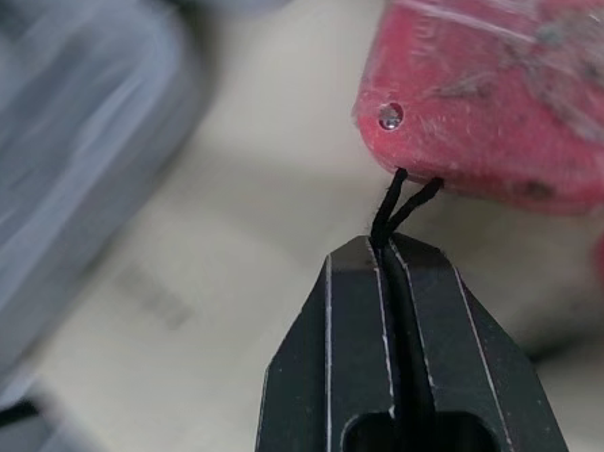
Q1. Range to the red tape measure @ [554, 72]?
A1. 3.3 inches

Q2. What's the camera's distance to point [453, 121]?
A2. 3.3 inches

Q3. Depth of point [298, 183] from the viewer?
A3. 4.2 inches

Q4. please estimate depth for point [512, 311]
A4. 3.6 inches

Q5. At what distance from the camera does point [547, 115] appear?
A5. 3.2 inches

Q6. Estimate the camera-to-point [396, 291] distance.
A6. 3.0 inches

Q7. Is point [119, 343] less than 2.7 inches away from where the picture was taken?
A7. nope

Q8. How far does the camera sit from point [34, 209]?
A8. 4.5 inches

